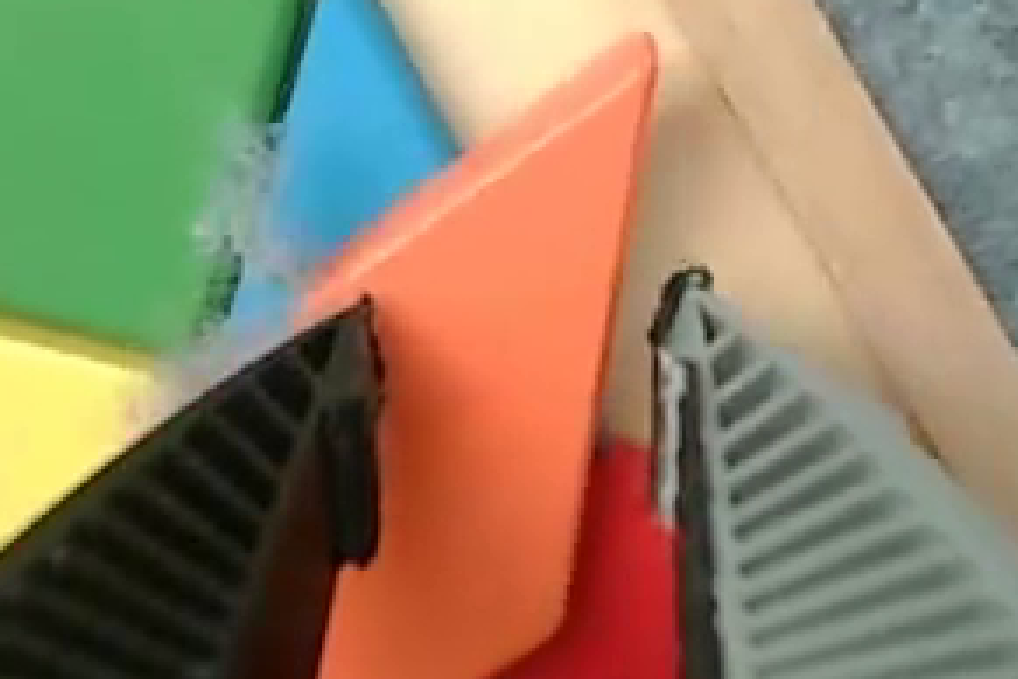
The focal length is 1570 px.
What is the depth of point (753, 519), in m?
0.100
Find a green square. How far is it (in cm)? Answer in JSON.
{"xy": [54, 68], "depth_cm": 12.8}
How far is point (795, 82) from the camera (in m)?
0.128
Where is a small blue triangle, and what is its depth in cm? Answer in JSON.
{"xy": [365, 138], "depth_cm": 12.9}
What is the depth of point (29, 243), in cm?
13.1
